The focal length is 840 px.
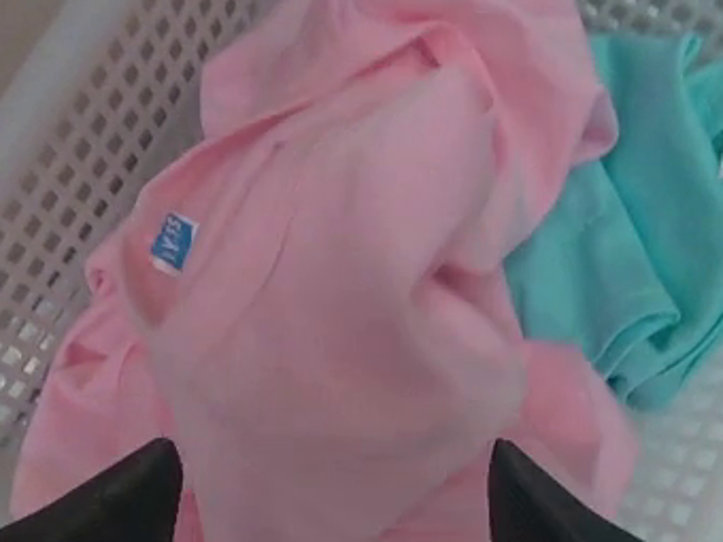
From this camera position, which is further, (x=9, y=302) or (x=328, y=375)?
(x=9, y=302)

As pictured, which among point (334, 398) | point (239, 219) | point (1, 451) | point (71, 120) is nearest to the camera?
point (334, 398)

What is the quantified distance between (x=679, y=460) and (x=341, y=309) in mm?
141

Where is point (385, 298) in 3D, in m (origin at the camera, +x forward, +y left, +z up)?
(0.216, -0.006, -0.007)

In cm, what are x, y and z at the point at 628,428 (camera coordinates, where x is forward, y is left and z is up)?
(29.8, -9.7, -5.7)

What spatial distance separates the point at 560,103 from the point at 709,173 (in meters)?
0.060

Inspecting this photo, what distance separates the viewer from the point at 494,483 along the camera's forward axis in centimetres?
13.2

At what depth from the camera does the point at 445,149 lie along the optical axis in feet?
0.946

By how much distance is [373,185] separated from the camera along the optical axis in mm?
245

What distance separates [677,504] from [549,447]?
0.045 meters

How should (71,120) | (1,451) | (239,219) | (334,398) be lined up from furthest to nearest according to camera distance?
1. (1,451)
2. (71,120)
3. (239,219)
4. (334,398)

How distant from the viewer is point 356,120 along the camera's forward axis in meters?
0.273

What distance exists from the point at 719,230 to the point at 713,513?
0.101 m

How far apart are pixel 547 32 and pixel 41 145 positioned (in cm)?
17.4

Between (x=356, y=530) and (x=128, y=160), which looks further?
(x=128, y=160)

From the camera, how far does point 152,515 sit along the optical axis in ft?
0.406

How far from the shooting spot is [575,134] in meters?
0.303

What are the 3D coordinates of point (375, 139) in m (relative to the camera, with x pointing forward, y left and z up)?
(0.260, -0.004, 0.039)

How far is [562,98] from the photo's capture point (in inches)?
11.81

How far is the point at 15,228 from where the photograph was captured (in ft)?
0.875

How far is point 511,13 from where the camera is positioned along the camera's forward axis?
0.296 meters

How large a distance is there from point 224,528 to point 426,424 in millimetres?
62

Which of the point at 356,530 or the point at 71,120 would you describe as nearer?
the point at 356,530
